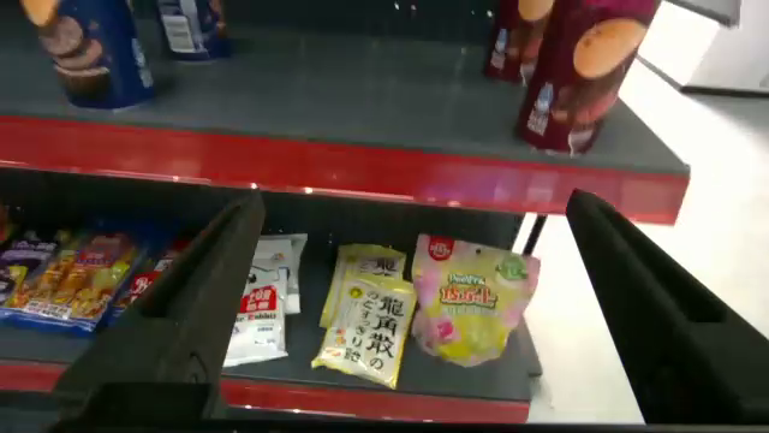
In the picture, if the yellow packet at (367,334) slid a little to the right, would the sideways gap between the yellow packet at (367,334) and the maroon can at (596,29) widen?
No.
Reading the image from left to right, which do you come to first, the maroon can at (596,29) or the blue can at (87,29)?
The blue can.
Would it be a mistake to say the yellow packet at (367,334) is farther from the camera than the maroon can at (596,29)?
No.
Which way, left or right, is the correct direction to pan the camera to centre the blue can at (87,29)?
Left.
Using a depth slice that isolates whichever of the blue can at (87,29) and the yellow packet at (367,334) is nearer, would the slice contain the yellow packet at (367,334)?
No.
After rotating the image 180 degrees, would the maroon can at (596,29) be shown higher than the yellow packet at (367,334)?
No.
